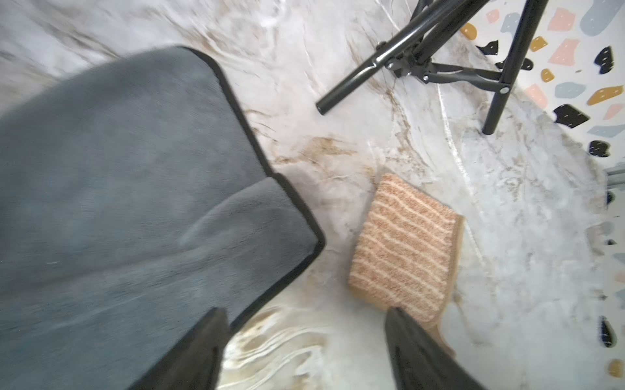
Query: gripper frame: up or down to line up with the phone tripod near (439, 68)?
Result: Up
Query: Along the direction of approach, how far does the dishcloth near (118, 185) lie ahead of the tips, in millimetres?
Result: 102 millimetres
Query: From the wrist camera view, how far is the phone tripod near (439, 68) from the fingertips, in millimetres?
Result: 336 millimetres
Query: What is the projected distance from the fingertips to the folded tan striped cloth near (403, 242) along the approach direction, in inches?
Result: 5.0 inches
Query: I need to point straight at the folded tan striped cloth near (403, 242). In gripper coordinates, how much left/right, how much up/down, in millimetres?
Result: Right 101 millimetres, down 62 millimetres
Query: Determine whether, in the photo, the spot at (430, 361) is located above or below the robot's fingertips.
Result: Below
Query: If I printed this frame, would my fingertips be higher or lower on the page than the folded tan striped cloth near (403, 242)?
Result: Lower
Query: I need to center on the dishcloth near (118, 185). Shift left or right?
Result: Left
